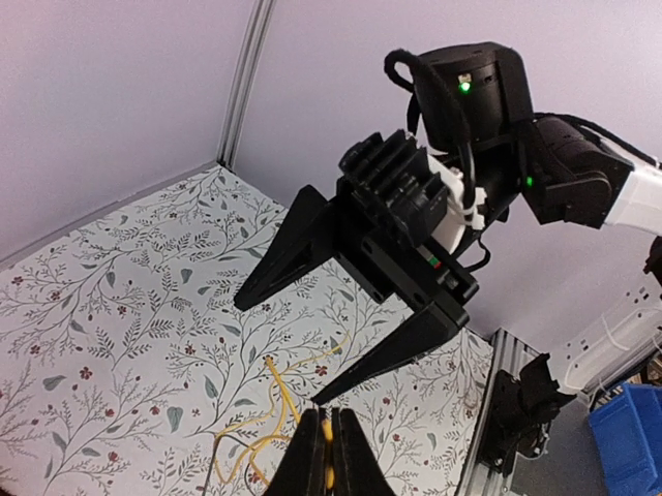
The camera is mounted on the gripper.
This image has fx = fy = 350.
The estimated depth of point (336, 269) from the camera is 63.8 cm.
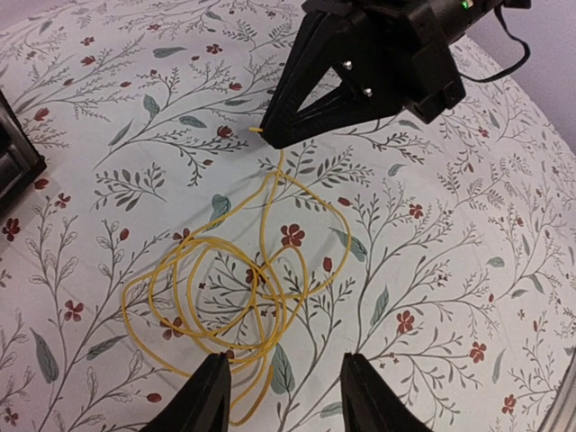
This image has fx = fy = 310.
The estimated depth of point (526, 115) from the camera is 36.9 cm.
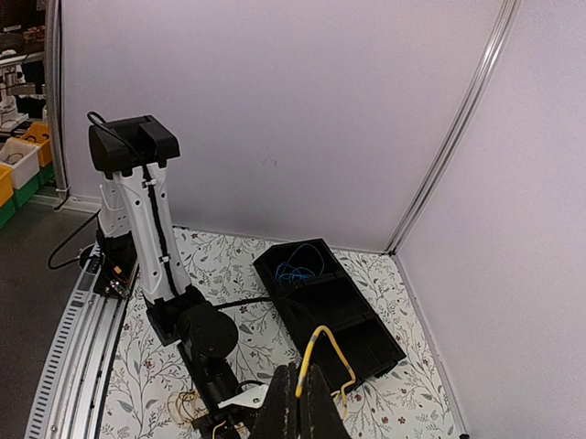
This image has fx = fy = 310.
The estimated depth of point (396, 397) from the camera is 55.9 cm.
